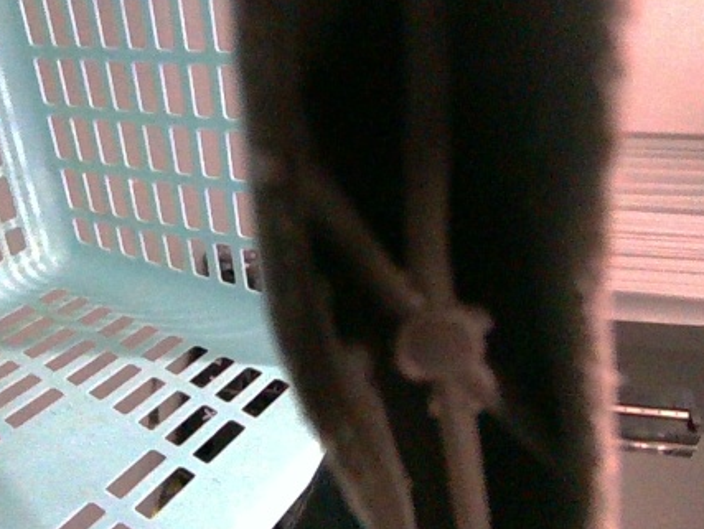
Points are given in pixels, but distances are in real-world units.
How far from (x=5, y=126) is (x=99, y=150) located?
46mm

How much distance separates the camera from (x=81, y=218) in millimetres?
334

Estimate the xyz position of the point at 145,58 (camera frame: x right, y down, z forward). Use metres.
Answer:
(-0.087, -0.087, 0.276)

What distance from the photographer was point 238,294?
1.015 ft

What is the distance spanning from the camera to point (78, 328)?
0.308 m

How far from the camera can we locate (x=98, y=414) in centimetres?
26.1

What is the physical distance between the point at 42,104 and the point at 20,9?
44mm

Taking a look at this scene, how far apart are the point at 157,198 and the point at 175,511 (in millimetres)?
146

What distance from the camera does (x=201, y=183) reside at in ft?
0.958

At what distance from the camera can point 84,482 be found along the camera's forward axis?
0.768ft

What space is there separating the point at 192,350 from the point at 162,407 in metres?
0.034

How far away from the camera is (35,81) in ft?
1.009

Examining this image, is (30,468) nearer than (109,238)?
Yes

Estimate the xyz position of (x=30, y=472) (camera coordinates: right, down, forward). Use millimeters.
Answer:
(-117, 76, 238)

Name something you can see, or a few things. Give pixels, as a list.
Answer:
- brown handle [478, 145]
- whitish zip tie [444, 345]

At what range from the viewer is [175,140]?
0.953ft
